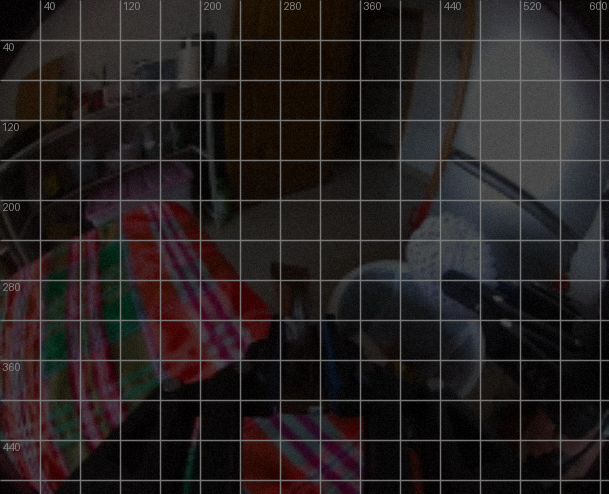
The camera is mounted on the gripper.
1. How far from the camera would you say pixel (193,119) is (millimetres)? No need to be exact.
982 millimeters
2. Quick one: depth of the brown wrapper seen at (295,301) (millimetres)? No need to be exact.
127 millimeters
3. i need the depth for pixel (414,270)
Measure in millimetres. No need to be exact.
151 millimeters
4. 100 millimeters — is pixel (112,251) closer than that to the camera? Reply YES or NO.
NO
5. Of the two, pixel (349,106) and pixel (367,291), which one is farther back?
pixel (349,106)
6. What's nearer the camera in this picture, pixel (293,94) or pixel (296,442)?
pixel (296,442)
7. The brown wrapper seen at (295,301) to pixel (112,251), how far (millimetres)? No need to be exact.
300 millimeters
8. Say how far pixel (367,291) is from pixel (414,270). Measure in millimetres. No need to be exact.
229 millimeters
